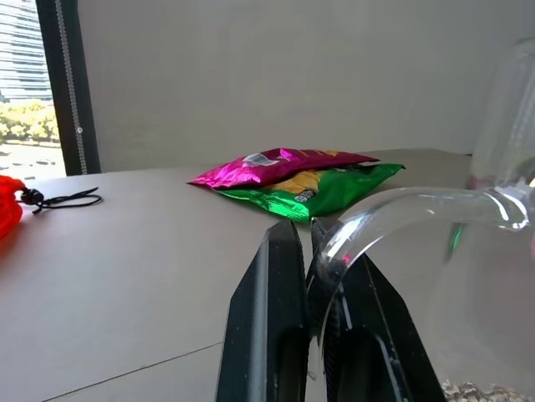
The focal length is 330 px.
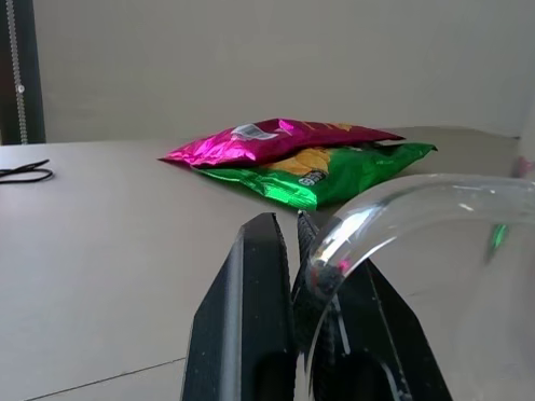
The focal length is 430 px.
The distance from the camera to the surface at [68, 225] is 10.2 inches.
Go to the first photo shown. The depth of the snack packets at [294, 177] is 13.2 inches.
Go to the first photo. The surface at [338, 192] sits 12.8 inches from the camera.
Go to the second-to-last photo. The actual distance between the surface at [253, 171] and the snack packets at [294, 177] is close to 1.7 inches.
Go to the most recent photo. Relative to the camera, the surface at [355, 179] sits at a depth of 13.3 inches.
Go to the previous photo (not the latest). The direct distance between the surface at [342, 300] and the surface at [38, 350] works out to 6.2 inches.
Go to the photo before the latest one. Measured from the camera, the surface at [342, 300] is 2.6 inches away.
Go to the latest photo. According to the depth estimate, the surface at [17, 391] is 5.5 inches from the camera.
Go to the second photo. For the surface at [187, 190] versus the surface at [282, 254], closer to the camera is the surface at [282, 254].
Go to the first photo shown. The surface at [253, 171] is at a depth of 13.3 inches.
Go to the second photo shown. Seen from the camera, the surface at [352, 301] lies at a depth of 2.7 inches.
